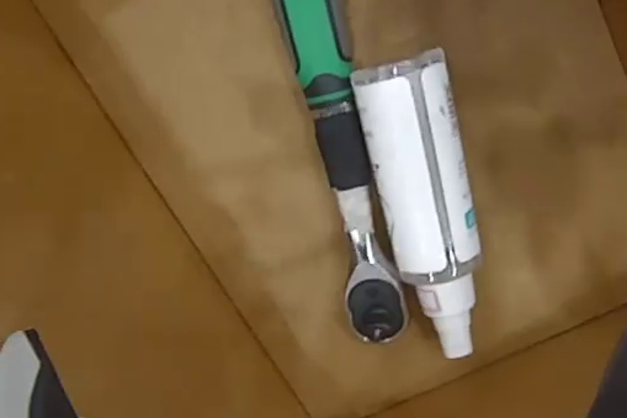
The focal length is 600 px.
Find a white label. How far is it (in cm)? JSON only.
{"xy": [436, 83], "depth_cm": 24.4}
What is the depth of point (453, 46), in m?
0.268
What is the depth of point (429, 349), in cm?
32.2
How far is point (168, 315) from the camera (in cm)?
25.6
